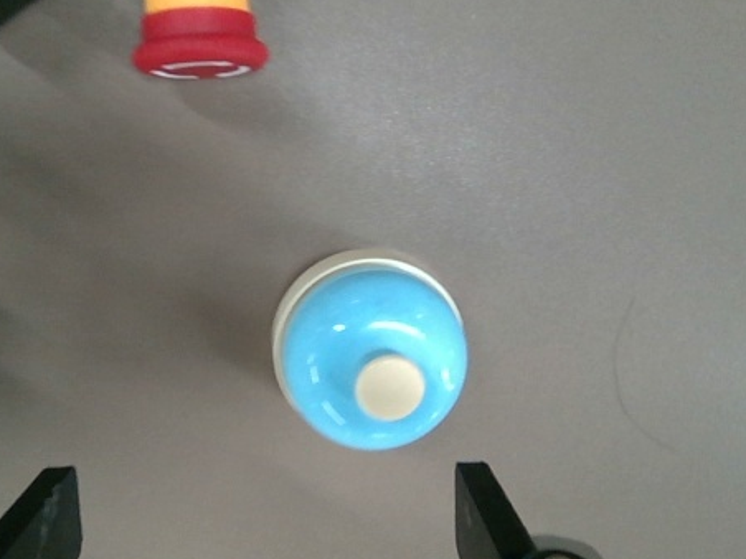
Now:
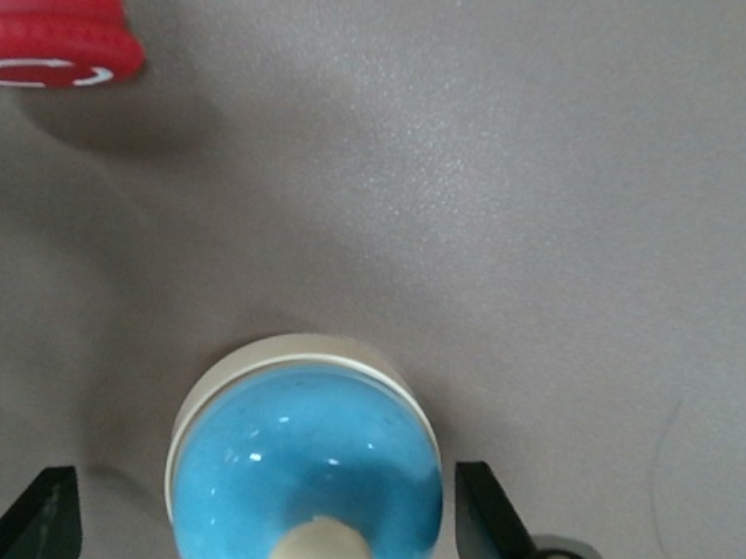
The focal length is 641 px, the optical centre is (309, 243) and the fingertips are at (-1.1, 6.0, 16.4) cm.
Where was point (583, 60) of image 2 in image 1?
[560, 54]
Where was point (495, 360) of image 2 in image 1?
[501, 267]
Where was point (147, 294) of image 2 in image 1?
[259, 223]
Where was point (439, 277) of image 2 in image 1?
[461, 209]
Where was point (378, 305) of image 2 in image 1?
[418, 229]
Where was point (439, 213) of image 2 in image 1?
[461, 163]
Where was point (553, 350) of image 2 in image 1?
[542, 260]
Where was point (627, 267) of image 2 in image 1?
[594, 201]
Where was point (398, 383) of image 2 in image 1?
[433, 280]
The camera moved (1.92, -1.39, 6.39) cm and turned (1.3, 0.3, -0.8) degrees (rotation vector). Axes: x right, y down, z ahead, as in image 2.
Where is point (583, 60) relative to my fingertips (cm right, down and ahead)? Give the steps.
Same point in image 1: (560, 54)
Lens distortion: small
Without the rotation = (560, 54) rotated by (-1.3, -0.3, 0.8) degrees = (557, 74)
Shift in x = 557 - 583 = -26 px
Pixels from centre = 557 - 309 = 248 px
Depth = (focal length × move right - pixels from centre × move ahead) / shift = (641 × 1.92 - 248 × 6.39) / (-26) = (1230.72 - 1584.72) / (-26) = -354 / (-26) = 13.6 cm
Right of the camera = (x - centre x) × depth / focal length = (583 - 309) × 13.6 / 641 = 5.8 cm
Down from the camera = (y - centre y) × depth / focal length = (60 - 243) × 13.6 / 641 = -3.9 cm
Offset = (right, down, depth) - fingertips = (5.8, -3.9, 13.6) - (-1.1, 6.0, 16.4) = (6.9, -9.9, -2.8) cm
Between the fingers? no
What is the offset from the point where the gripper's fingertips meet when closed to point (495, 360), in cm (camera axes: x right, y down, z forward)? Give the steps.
Same point in image 1: (501, 267)
Lens distortion: small
Without the rotation = (501, 267) rotated by (-1.3, -0.3, 0.8) degrees = (497, 284)
Shift in y = 284 - 360 = -76 px
Pixels from centre = 284 - 243 = 41 px
Depth = (focal length × move down - pixels from centre × move ahead) / shift = (641 × (-1.39) - 41 × 6.39) / (-76) = (-890.99 - 261.99) / (-76) = -1152.98 / (-76) = 15.2 cm
Right of the camera = (x - centre x) × depth / focal length = (495 - 309) × 15.2 / 641 = 4.4 cm
Down from the camera = (y - centre y) × depth / focal length = (360 - 243) × 15.2 / 641 = 2.8 cm
Offset = (right, down, depth) - fingertips = (4.4, 2.8, 15.2) - (-1.1, 6.0, 16.4) = (5.5, -3.2, -1.2) cm
Between the fingers? no
